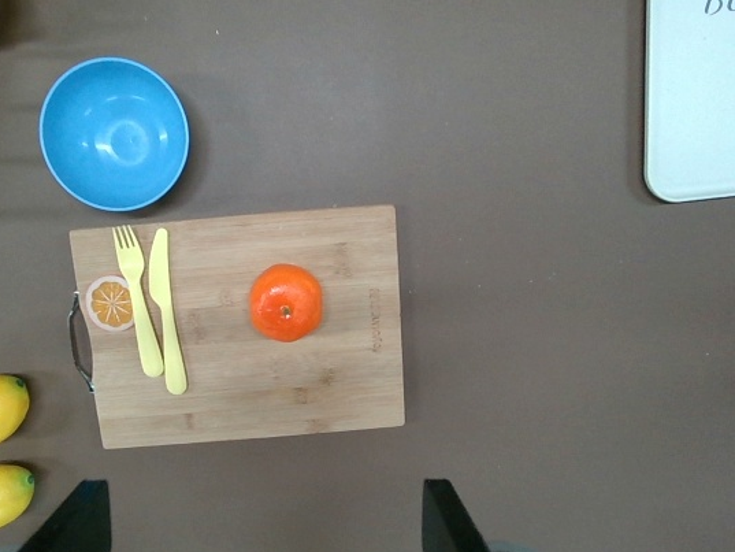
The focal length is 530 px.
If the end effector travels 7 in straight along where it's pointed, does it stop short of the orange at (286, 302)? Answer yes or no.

Yes

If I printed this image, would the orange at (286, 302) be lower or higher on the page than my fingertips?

Higher

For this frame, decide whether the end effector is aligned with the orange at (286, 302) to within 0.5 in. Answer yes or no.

No

